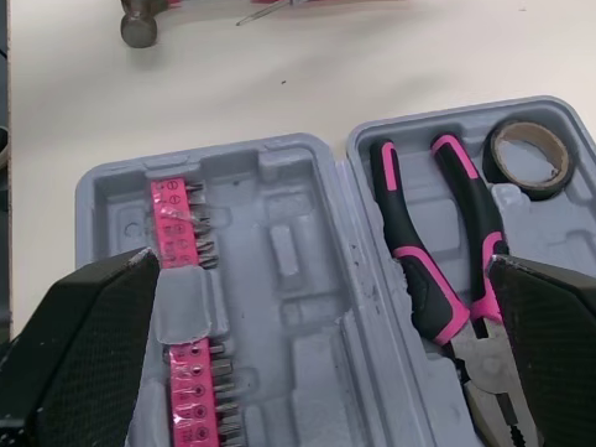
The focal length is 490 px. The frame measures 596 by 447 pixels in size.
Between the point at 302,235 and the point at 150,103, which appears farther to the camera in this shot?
the point at 150,103

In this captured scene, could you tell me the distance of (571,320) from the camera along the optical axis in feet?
0.241

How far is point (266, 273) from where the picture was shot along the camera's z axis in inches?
8.29

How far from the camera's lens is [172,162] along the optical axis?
217 millimetres

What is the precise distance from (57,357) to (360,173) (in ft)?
0.574

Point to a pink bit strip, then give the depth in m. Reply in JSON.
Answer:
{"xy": [194, 409], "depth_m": 0.174}

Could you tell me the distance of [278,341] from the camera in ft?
0.650

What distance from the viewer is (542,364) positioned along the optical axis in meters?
0.082

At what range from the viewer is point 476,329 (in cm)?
19.4

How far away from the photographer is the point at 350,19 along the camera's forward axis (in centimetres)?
29.4

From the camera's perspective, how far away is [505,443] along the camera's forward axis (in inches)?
6.80

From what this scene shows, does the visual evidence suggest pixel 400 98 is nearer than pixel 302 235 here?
No

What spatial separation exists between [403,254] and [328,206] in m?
0.038

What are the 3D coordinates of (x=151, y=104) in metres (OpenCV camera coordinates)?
(-0.079, -0.064, 0.262)

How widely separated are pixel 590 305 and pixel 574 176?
185 millimetres

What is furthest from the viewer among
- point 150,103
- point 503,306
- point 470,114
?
point 150,103

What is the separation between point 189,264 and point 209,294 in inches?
0.62

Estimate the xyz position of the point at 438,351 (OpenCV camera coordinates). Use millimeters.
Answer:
(56, 51, 193)
